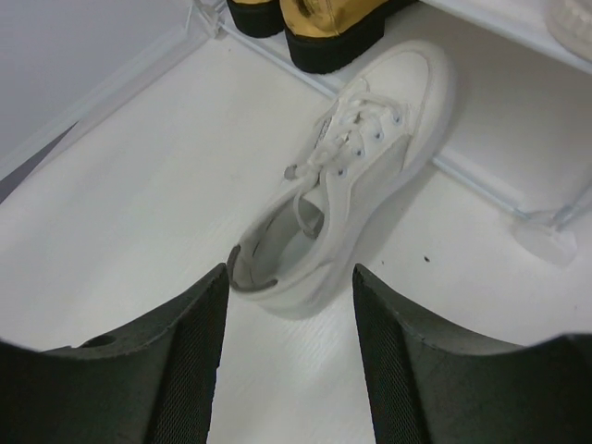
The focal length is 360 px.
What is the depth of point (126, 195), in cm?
38.1
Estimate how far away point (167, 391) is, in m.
0.078
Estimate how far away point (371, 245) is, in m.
0.296
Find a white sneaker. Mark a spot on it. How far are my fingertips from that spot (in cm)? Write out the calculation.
Where the fingertips would meet: at (289, 273), depth ~ 14.9 cm
White sneaker: at (381, 131), depth ~ 23.9 cm
Ahead = object depth - fingertip depth = 23.9 - 14.9 = 9.0 cm
Right of the fingertips ~ 6.0 cm
Down from the fingertips ~ -8.1 cm
Total distance = sqrt(ahead**2 + right**2 + down**2) = sqrt(9.0**2 + 6.0**2 + (-8.1)**2) = 13.5 cm
